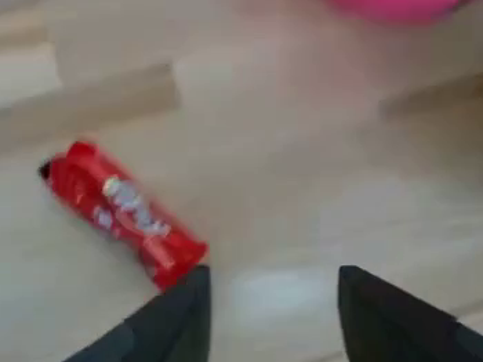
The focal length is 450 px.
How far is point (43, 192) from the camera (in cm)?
21.3
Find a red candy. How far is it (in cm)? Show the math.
Pixel: (123, 212)
Opposite edges: (105, 231), (141, 191)
Apparent size = √((141 − 105)² + (231 − 191)²) = 54 px
Physical size ≈ 2.5 cm
Depth = focal length × physical size / apparent size = 450 × 2.5 / 54 = 20.8 cm
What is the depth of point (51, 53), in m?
0.210
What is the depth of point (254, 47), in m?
0.219
